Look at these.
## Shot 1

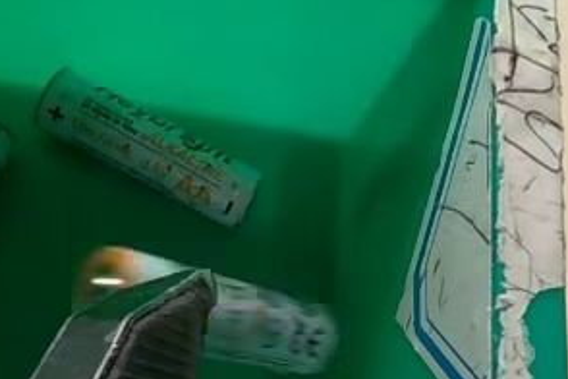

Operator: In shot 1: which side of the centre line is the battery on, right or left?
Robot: left
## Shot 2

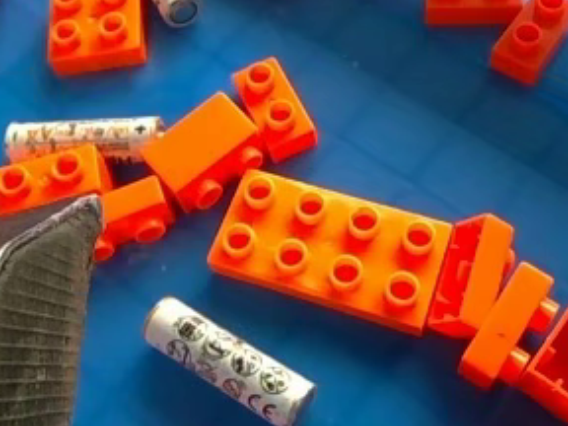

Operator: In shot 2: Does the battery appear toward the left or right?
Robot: left
